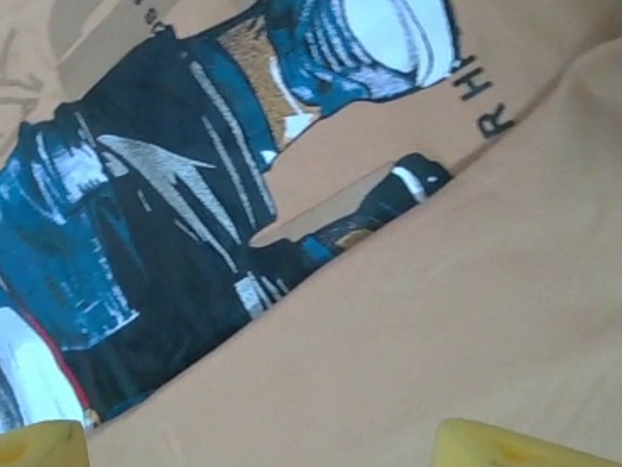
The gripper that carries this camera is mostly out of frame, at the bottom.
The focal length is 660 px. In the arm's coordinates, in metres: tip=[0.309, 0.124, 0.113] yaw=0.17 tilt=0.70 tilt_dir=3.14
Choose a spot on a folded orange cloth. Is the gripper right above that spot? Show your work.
Folded orange cloth: pixel (589, 242)
Where the gripper would land: (506, 244)
Error right in the picture ~ 0.018 m
Error up in the picture ~ 0.005 m
Picture right, in the arm's axes = (cos(yaw), sin(yaw)) = (cos(0.17), sin(0.17)) = (0.986, 0.169)
Picture up, in the arm's axes = (-sin(yaw), cos(yaw)) = (-0.169, 0.986)
Move = error right * picture right + error up * picture up = 0.018 * (0.986, 0.169) + 0.005 * (-0.169, 0.986) = (0.017, 0.008) m
Target = tip + move = (0.309, 0.124) + (0.017, 0.008) = (0.326, 0.132) m
Distance to move = sqrt(0.017**2 + 0.008**2) = 0.019 m
Lined up (within 0.02 m)? 0.019 < 0.02, so yes
